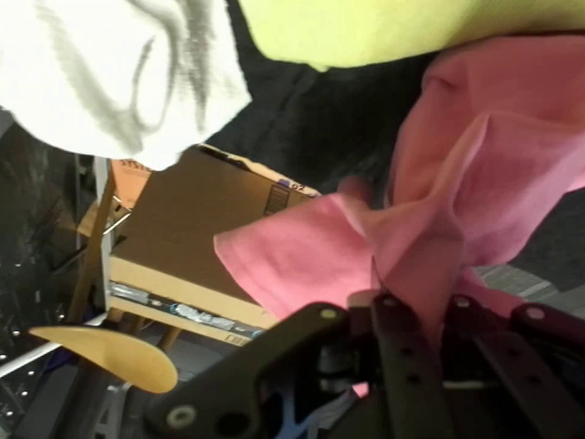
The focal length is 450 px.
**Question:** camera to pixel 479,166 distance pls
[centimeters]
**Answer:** 15.1 centimeters

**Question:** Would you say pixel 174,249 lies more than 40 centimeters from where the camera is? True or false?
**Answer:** True

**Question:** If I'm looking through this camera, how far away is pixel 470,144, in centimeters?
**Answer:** 14.3 centimeters

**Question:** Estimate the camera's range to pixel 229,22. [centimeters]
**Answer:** 26.6 centimeters

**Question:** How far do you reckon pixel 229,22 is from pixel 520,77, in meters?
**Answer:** 0.169 meters

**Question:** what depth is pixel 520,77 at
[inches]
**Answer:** 6.7 inches

